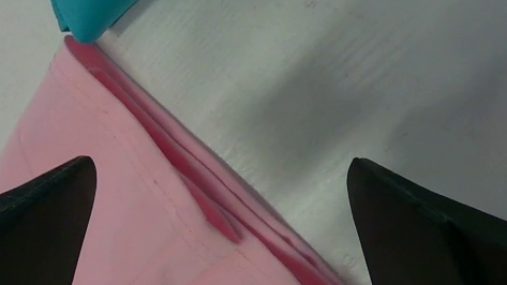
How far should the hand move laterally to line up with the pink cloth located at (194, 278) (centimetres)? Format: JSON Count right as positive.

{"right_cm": -1}

